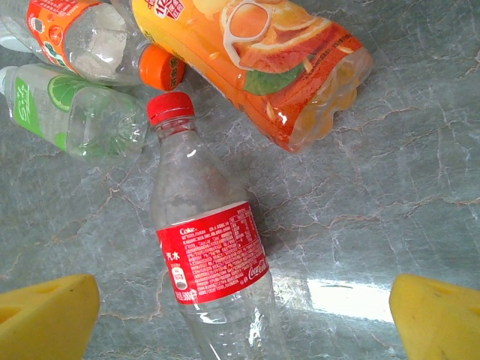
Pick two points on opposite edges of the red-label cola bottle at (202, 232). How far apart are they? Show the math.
Actual span: about 5.7 cm
Endpoints: (160, 245), (252, 218)
Apparent span = sqrt((252 - 160)^2 + (245 - 218)^2) = 96 px
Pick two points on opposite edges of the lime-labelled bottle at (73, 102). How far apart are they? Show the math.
Actual span: about 5.4 cm
Endpoints: (57, 146), (83, 78)
Apparent span = sqrt((83 - 57)^2 + (146 - 78)^2) = 73 px
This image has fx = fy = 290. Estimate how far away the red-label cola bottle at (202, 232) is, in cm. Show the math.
Depth = focal length * actual span / apparent span = 290 * 5.7 / 96 = 17.2 cm
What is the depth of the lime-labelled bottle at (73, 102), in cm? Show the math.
Depth = focal length * actual span / apparent span = 290 * 5.4 / 73 = 21.5 cm
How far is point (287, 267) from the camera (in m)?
0.202
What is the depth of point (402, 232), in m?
0.166
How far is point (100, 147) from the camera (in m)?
0.212
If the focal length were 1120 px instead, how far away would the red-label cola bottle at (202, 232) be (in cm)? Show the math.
Depth = focal length * actual span / apparent span = 1120 * 5.7 / 96 = 66.5 cm
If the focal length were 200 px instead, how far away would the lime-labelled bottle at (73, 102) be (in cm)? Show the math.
Depth = focal length * actual span / apparent span = 200 * 5.4 / 73 = 14.8 cm
